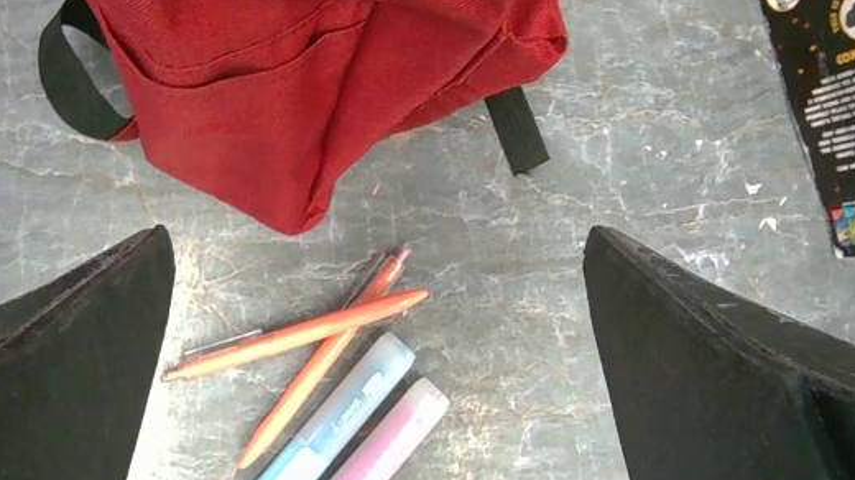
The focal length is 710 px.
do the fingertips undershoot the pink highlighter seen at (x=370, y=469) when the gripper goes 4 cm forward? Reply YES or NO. NO
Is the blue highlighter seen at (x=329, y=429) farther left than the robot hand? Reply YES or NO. YES
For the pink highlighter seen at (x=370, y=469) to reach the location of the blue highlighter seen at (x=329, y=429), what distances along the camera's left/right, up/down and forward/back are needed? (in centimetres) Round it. left 2 cm, up 2 cm and forward 0 cm
